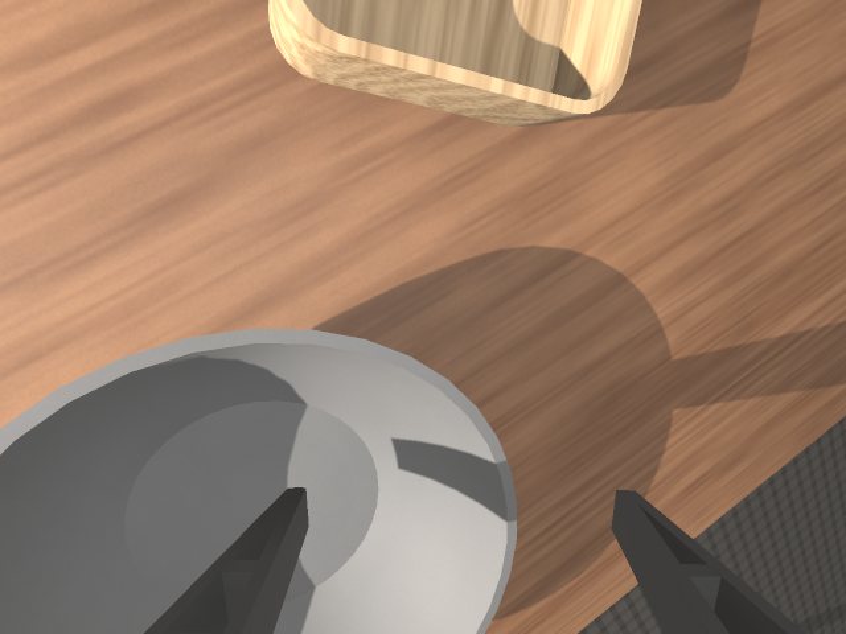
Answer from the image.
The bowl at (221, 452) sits 0.127 m from the camera.
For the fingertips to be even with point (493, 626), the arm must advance 0.048 m.
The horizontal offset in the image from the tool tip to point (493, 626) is 0.018 m to the right.
